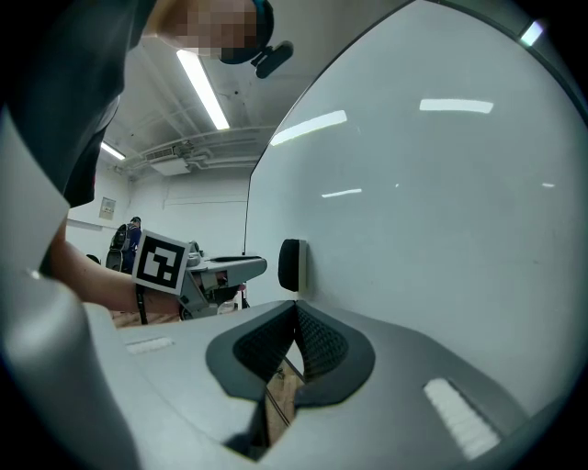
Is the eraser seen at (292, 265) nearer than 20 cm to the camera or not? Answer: No.
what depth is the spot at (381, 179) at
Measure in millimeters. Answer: 161 mm.
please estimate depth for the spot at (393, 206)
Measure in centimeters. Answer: 14.7 cm.
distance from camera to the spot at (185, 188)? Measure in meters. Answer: 2.732 m.
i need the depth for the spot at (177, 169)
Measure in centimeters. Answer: 247.5 cm.
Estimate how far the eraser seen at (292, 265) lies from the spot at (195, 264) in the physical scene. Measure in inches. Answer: 7.1 in.
